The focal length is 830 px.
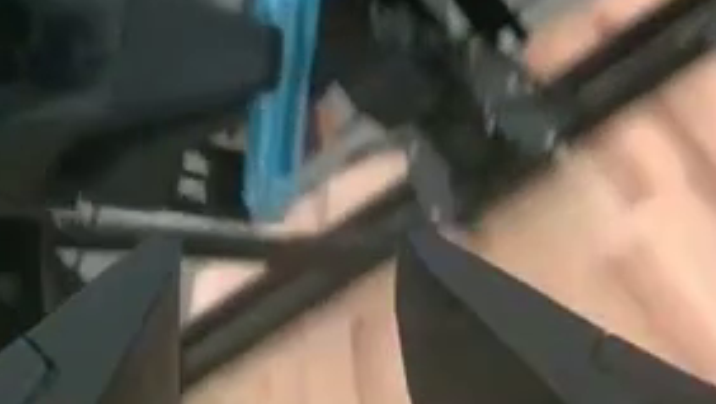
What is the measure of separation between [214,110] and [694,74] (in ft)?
1.828

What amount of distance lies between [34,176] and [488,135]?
1.755 feet

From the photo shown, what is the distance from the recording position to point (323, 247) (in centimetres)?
71.9

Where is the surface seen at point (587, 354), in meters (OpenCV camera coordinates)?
(0.019, 0.013, 0.077)

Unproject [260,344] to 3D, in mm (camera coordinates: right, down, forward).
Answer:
(-92, 129, 765)

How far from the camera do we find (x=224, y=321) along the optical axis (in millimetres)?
801

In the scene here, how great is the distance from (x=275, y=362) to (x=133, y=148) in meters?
0.566

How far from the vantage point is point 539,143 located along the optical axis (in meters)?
0.670

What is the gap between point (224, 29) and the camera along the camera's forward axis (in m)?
0.155

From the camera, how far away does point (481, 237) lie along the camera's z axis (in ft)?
2.217

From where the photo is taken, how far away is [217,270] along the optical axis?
2.941ft

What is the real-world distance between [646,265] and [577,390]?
0.509 m

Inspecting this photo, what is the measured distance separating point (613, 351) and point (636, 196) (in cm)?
54.6

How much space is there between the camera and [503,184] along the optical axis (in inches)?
27.05

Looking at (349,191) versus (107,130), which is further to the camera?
(349,191)

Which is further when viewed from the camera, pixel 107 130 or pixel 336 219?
pixel 336 219

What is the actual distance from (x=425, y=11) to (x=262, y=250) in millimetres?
242

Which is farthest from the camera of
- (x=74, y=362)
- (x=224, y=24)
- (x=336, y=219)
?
(x=336, y=219)

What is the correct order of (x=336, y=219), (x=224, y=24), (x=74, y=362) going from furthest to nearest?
(x=336, y=219), (x=224, y=24), (x=74, y=362)

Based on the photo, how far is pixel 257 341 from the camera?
769mm

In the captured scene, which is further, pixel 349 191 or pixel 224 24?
pixel 349 191

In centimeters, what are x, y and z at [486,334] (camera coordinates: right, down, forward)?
(1.2, 1.2, 8.2)

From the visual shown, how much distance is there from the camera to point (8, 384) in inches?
2.46
